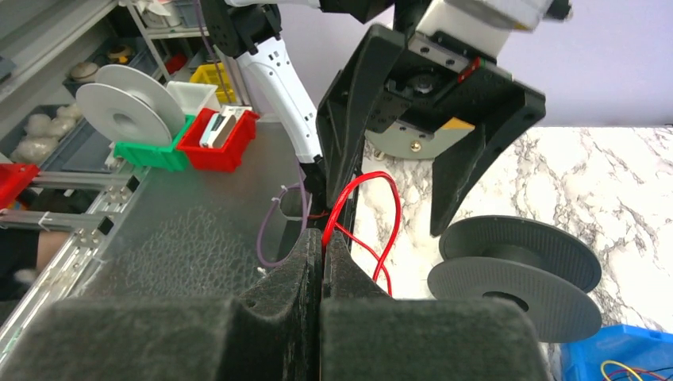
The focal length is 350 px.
between point (x=401, y=43) and the black spool at (x=516, y=270) which is further from camera
Tell me briefly.
Answer:
The black spool at (x=516, y=270), by depth.
how far away is point (x=224, y=111) from the camera in this shot
Tell me briefly.
Answer:
Maybe 862 mm.
Estimate the camera's range to point (x=174, y=21). Answer in a sentence.
Answer:
I'd say 2166 mm.
Is point (x=169, y=70) more distant from the camera than 5400 mm?
Answer:
Nope.
In this picture, how far from the camera is point (x=26, y=114)? Answer in a sentence.
Answer:
I'd say 2004 mm.
Depth of point (x=453, y=23) from the viewer? Tell me briefly.
Answer:
About 206 mm from the camera.
How far off is the black spool at (x=516, y=270) from point (x=169, y=70)? Tell me briefly.
Answer:
Somewhere around 2793 mm.
is the camera less than 200 mm away from point (x=571, y=322)
Answer:
Nope.
